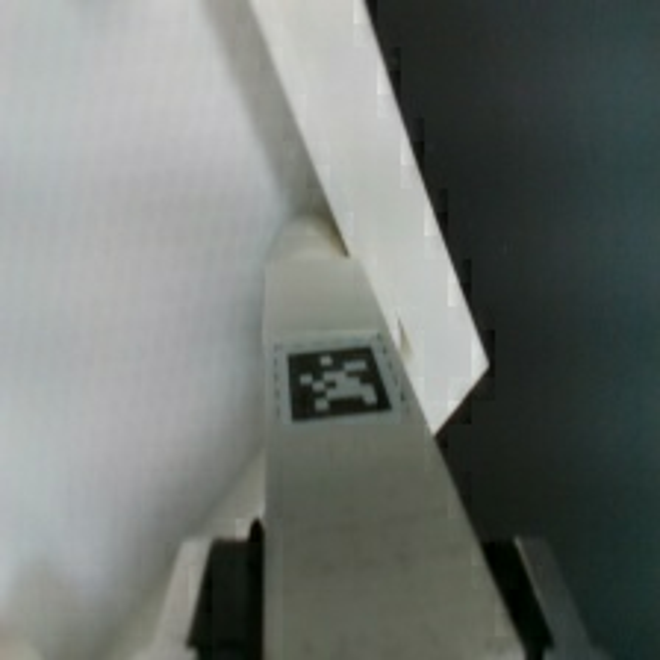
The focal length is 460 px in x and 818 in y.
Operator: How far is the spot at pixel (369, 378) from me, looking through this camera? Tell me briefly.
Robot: About 9.5 centimeters from the camera.
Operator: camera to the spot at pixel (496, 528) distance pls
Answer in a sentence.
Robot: The spot at pixel (496, 528) sits about 21.4 centimeters away.
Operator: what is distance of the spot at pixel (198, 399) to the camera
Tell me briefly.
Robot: 18.4 centimeters or so.
